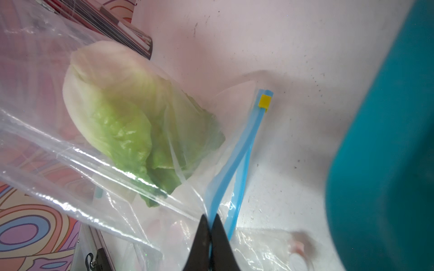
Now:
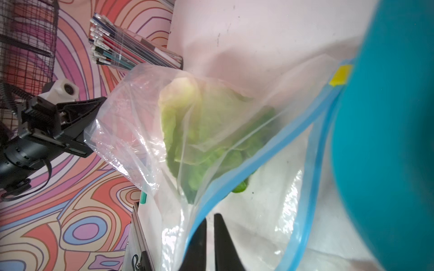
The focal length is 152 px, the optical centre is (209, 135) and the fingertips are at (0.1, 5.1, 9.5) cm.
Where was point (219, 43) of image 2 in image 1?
[196, 34]
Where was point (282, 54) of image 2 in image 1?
[259, 63]
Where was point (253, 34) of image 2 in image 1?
[233, 34]
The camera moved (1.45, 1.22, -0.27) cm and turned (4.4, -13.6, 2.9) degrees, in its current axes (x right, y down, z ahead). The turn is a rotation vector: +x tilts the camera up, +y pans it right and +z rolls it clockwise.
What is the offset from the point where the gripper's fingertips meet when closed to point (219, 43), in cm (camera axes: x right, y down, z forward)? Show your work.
Same point in image 1: (196, 34)
Lens distortion: small
With the camera's turn undone = (196, 34) rotated by (-4.4, 13.6, -2.9) degrees = (227, 50)
Disparity in x = 227 - 219 = 8 px, too small to triangulate
Depth by eye ≈ 25.9 cm
Right of the camera ≈ 1.7 cm
Down from the camera ≈ -14.6 cm
From the fingertips = (right, down, depth) - fingertips = (1.7, -14.6, 25.9) - (0.1, 5.1, 9.5) = (1.6, -19.7, 16.4) cm
Would closing now pinch that exact spot? no
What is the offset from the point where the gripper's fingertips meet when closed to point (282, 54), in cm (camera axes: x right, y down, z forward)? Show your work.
Same point in image 1: (259, 63)
Lens distortion: small
With the camera's turn undone = (259, 63) rotated by (-4.4, 13.6, -2.9) degrees = (297, 66)
Disparity in x = 297 - 282 = 15 px
Pixels from centre = 297 - 209 = 88 px
Depth = (focal length · move right - pixels from centre · move ahead) / disparity = (152 · 1.45 - 88 · (-0.27)) / 15 = (220.4 - (-23.76)) / 15 = 244.16 / 15 = 16.3 cm
Right of the camera ≈ 7.9 cm
Down from the camera ≈ -8.0 cm
From the fingertips = (right, down, depth) - fingertips = (7.9, -8.0, 16.3) - (0.1, 5.1, 9.5) = (7.8, -13.1, 6.8) cm
Would closing now pinch that exact spot? no
